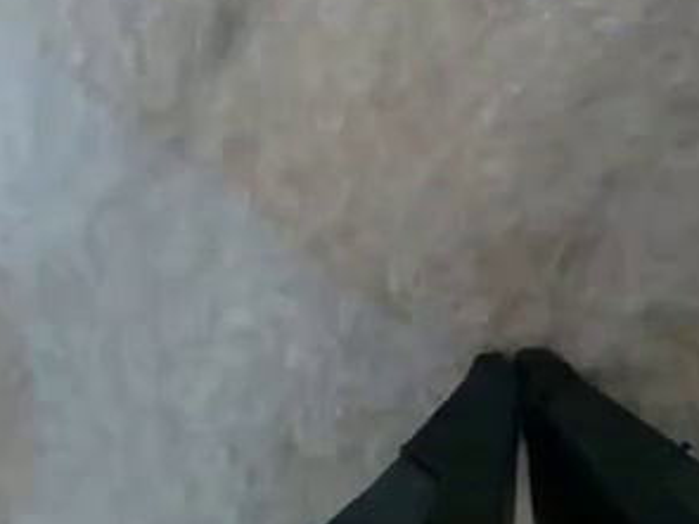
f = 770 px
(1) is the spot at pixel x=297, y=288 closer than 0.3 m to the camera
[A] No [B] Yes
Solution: B
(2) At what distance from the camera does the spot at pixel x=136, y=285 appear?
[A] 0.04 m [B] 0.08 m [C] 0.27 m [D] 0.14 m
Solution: D
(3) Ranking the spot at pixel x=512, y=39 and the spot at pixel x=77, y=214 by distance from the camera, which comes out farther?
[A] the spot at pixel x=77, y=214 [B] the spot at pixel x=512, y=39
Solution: A
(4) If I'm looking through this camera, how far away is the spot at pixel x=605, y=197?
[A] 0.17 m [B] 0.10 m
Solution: B
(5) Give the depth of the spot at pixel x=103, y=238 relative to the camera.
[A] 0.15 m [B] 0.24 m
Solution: A
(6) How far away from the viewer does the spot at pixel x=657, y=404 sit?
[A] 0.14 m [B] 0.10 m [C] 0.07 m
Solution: B
